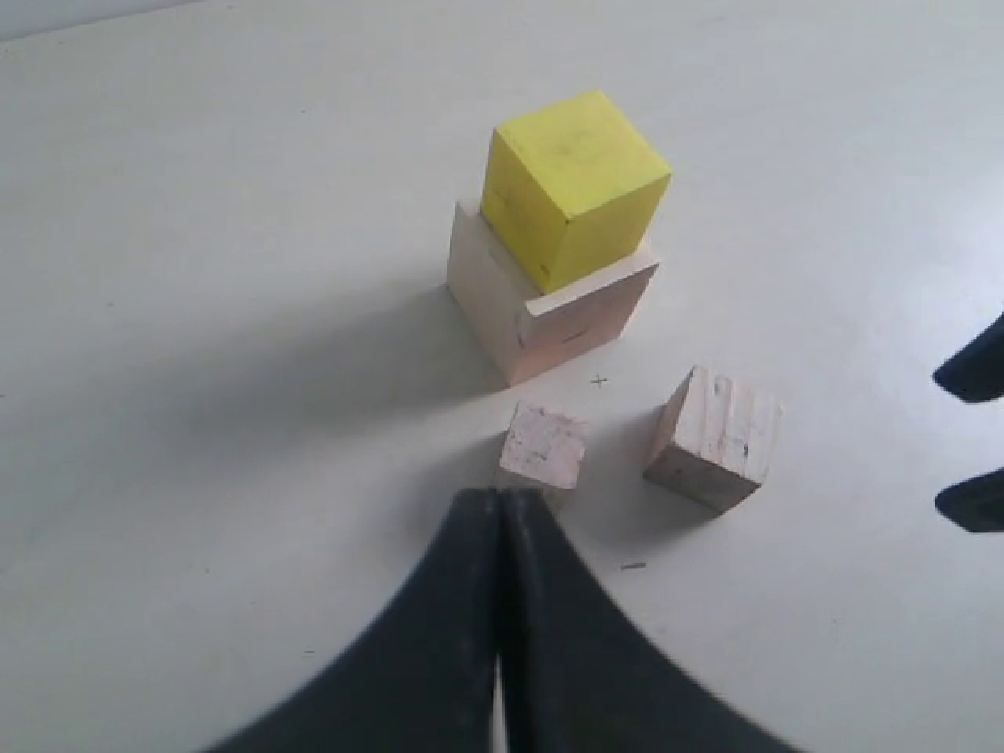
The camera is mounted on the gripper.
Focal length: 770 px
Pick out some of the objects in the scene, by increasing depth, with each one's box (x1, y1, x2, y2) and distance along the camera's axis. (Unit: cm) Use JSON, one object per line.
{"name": "yellow cube", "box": [482, 91, 671, 293], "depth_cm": 33.6}
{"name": "small wooden block", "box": [496, 402, 587, 511], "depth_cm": 38.2}
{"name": "small wooden block", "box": [645, 366, 783, 513], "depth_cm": 38.6}
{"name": "beige wooden block", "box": [447, 202, 659, 384], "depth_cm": 38.7}

